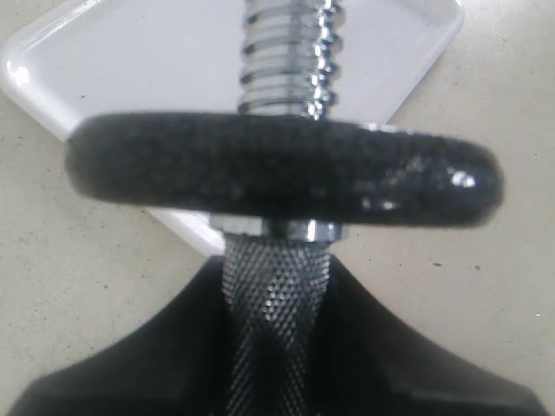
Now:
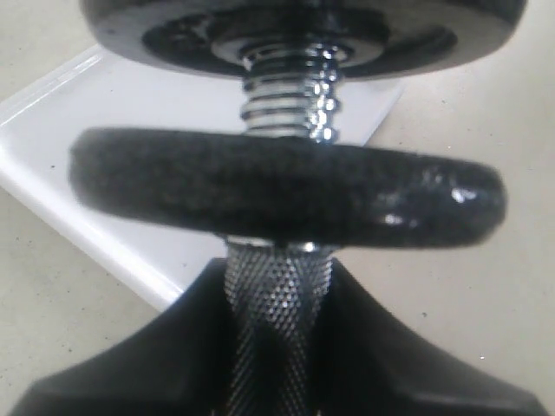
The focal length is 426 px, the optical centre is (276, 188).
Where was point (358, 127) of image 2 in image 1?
[409, 66]
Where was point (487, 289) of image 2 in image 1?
[545, 244]
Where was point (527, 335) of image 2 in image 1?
out of view
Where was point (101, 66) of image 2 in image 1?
out of view
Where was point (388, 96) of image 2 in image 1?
[444, 32]
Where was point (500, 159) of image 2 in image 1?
out of view
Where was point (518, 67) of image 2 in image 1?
out of view
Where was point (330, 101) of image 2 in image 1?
moved
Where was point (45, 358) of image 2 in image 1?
[80, 293]
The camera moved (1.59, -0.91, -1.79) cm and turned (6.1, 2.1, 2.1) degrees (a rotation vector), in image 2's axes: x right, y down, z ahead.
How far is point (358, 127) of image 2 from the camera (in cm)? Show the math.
Same point in image 1: (409, 66)
Lens distortion: small
With the camera's turn undone = (409, 66) rotated by (-6.1, -2.1, -2.1) degrees = (385, 110)
Disparity in x = 385 - 358 = 27 px
Pixels from centre = 385 - 276 = 109 px
Depth = (focal length * move right - pixels from centre * move ahead) / disparity = (426 * 1.59 - 109 * (-1.79)) / 27 = (677.34 - (-195.11)) / 27 = 872.45 / 27 = 32.3 cm
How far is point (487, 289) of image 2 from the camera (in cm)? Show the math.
Same point in image 1: (545, 244)
Lens distortion: small
With the camera's turn undone = (545, 244) rotated by (-6.1, -2.1, -2.1) degrees = (531, 279)
Disparity in x = 531 - 487 = 44 px
Pixels from centre = 531 - 276 = 255 px
Depth = (focal length * move right - pixels from centre * move ahead) / disparity = (426 * 1.59 - 255 * (-1.79)) / 44 = (677.34 - (-456.45)) / 44 = 1133.79 / 44 = 25.8 cm
